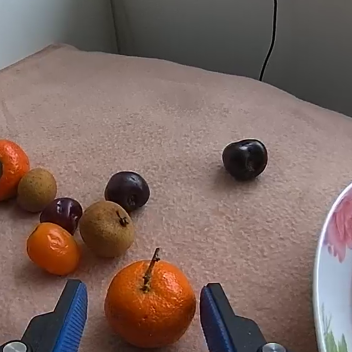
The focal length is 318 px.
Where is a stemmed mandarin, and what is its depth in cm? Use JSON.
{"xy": [150, 303], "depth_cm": 11.6}
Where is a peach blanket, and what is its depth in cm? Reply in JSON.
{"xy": [190, 111], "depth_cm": 24.5}
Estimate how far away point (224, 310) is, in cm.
10.0
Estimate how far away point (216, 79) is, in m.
0.281
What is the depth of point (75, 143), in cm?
23.5
